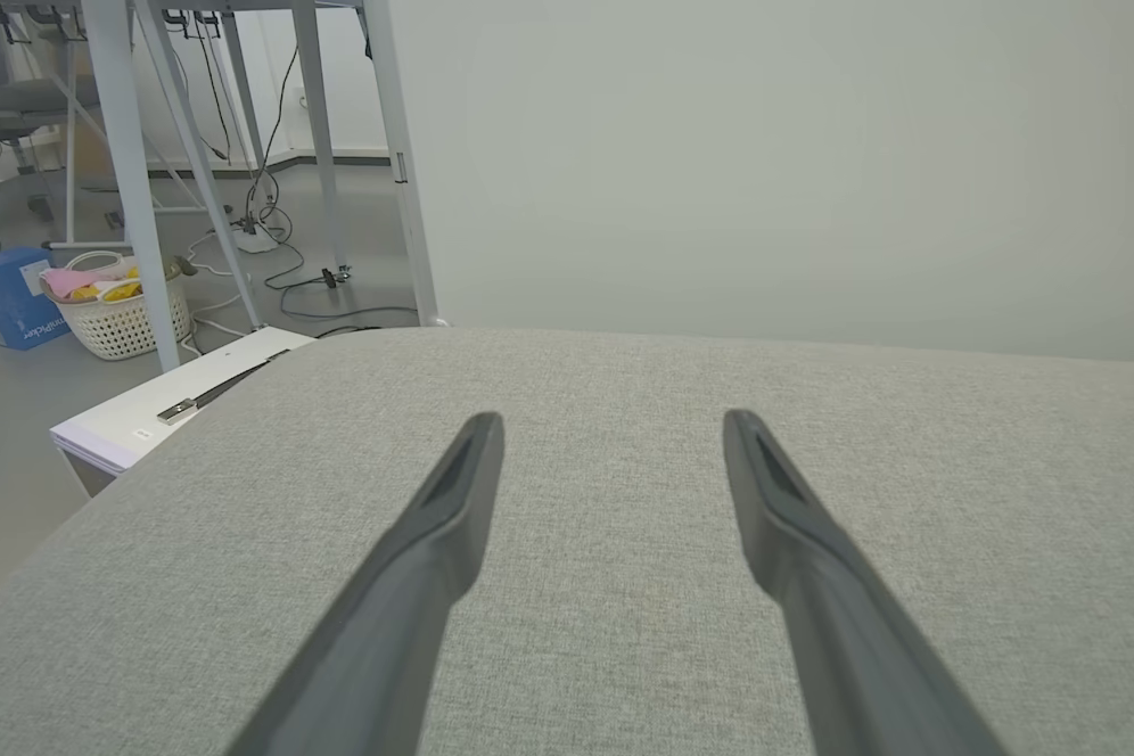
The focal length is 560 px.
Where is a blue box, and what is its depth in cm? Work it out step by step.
Pixel: (5, 298)
Edge pixels: (1, 250), (32, 347)
Span in pixels = √((32 - 1)² + (347 - 250)²) = 102 px
Real span ≈ 23.0 cm
Distance from the camera = focal length · real span / span in pixels = 560 · 23.0 / 102 = 126.3 cm
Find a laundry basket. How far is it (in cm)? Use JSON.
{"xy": [115, 307], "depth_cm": 114.9}
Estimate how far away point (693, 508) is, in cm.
27.6
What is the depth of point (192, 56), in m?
2.148
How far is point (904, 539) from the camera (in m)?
0.257
